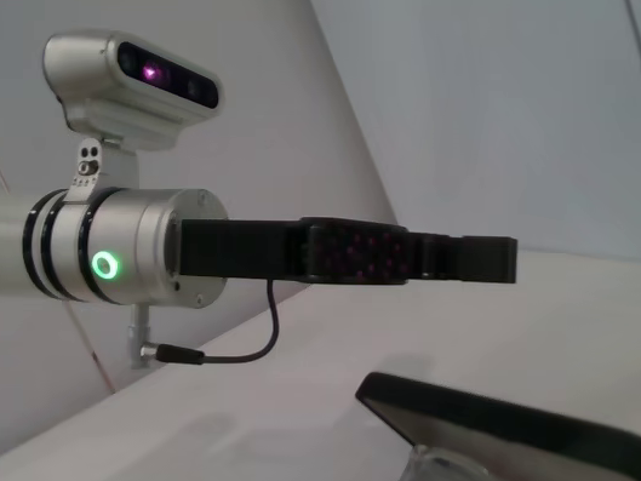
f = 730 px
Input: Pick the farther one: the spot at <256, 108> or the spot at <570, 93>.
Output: spot at <256, 108>
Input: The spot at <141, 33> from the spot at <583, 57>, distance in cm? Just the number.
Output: 44.3
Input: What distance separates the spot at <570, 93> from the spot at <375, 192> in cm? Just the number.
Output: 35.6
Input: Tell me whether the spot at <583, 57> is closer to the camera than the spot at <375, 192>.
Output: yep
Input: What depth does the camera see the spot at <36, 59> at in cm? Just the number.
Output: 72.5
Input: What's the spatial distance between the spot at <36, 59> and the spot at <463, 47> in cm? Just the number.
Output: 40.9
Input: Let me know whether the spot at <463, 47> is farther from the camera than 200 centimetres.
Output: nope
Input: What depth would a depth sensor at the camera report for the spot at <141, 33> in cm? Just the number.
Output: 76.7
